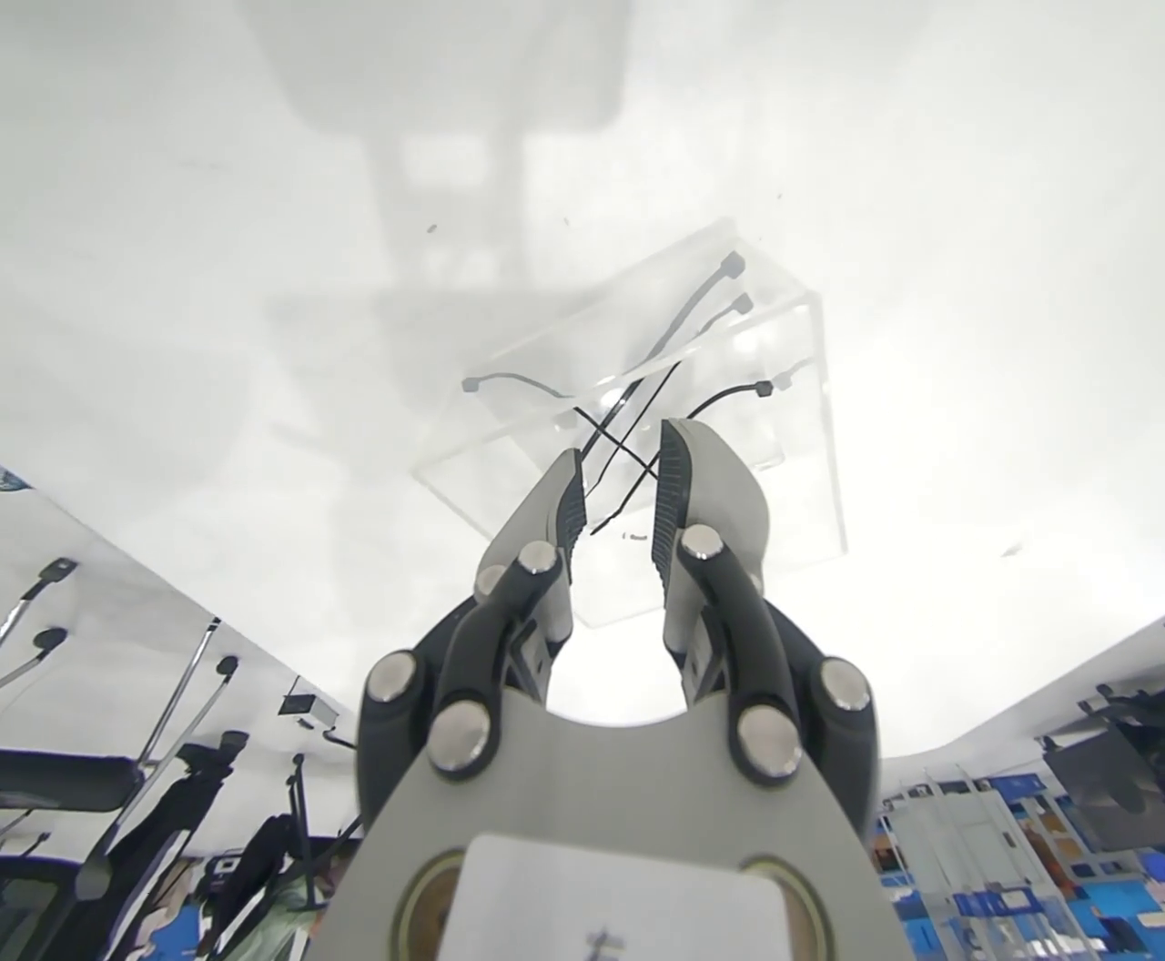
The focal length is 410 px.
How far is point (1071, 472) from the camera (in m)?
0.18
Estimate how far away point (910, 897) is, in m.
3.91
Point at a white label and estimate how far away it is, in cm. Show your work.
Pixel: (528, 899)
Edges: (455, 897), (783, 897)
Apparent span = 783 - 455 = 328 px
Physical span ≈ 3.5 cm
Depth = focal length · physical span / apparent span = 410 · 3.5 / 328 = 4.4 cm
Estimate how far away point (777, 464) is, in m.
0.16
